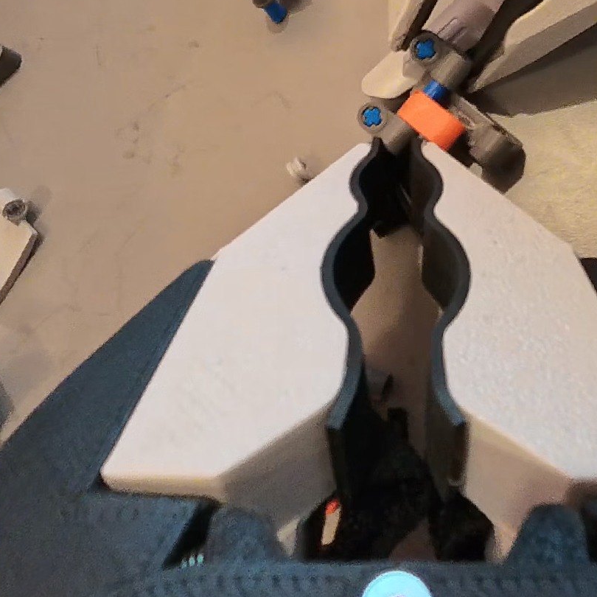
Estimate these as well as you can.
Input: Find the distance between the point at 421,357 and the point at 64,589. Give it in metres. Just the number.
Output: 0.096
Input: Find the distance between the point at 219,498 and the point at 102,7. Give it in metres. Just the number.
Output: 0.196
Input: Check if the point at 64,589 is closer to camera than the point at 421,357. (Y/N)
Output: Y
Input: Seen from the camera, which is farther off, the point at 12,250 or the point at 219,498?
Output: point at 12,250
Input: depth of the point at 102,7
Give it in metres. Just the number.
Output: 0.208
